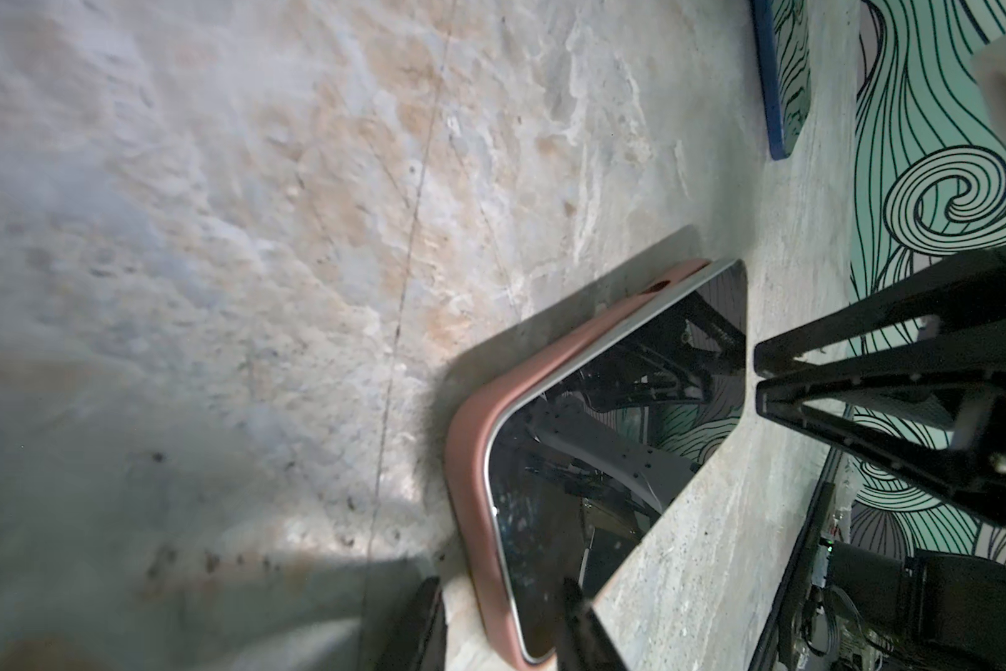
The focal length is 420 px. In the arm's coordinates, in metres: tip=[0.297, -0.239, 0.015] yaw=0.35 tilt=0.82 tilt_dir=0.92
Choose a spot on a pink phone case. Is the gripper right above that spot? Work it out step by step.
Pink phone case: pixel (477, 415)
Where the gripper would land: (492, 601)
Gap right in the picture: about -0.004 m
Gap up in the picture: about 0.040 m
Picture right, in the arm's axes = (cos(yaw), sin(yaw)) = (cos(0.35), sin(0.35)) = (0.939, 0.343)
Picture up, in the arm's axes = (-sin(yaw), cos(yaw)) = (-0.343, 0.939)
Move = gap right * picture right + gap up * picture up = -0.004 * (0.939, 0.343) + 0.040 * (-0.343, 0.939) = (-0.017, 0.036) m
Goal = tip + move = (0.297, -0.239) + (-0.017, 0.036) = (0.280, -0.203) m
Length of the move = sqrt((-0.017)^2 + 0.036^2) = 0.040 m
Lined up (within 0.02 m)? 0.040 >= 0.02, so no
